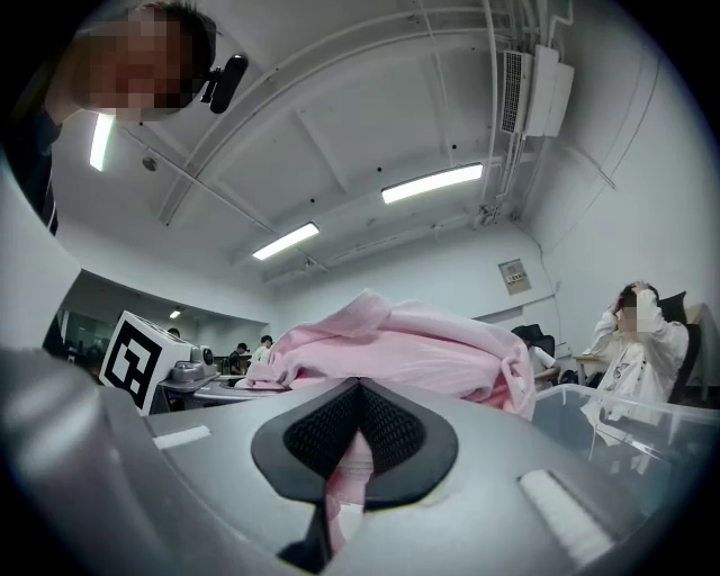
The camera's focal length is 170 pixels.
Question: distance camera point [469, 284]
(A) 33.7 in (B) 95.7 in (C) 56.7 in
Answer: B

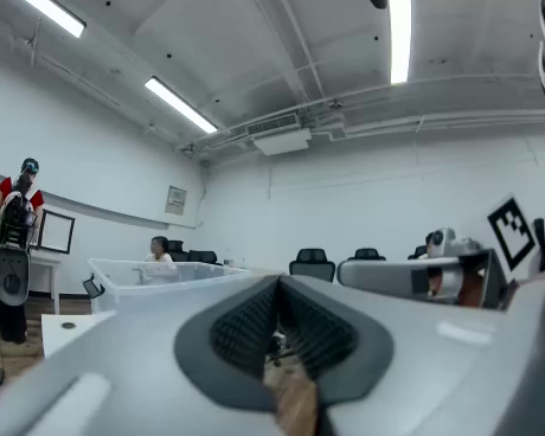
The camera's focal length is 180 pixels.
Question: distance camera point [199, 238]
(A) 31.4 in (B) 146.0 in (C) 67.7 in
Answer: B

